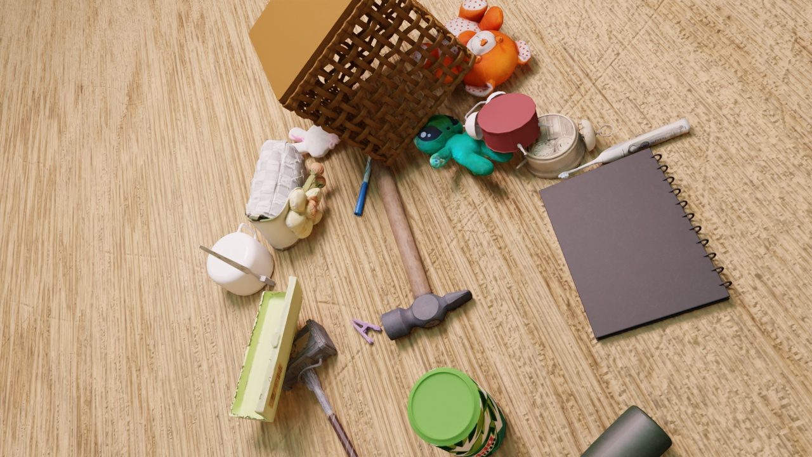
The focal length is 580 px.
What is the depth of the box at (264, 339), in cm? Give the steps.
Endpoints: (290, 276), (253, 420)
Physical size ≈ 20.7 cm
Size in the image = √((290 − 253)² + (420 − 276)²) = 149 px
Distance = focal length × physical size ÷ size in the image = 580 × 20.7 ÷ 149 = 80.6 cm
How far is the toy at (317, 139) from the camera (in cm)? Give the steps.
Endpoints: (290, 129), (331, 150)
Physical size ≈ 8.2 cm
Size in the image = √((331 − 290)² + (150 − 129)²) = 46 px
Distance = focal length × physical size ÷ size in the image = 580 × 8.2 ÷ 46 = 103.4 cm
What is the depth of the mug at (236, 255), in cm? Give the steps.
Endpoints: (224, 235), (255, 293)
Physical size ≈ 10.9 cm
Size in the image = √((255 − 224)² + (293 − 235)²) = 66 px
Distance = focal length × physical size ÷ size in the image = 580 × 10.9 ÷ 66 = 95.8 cm
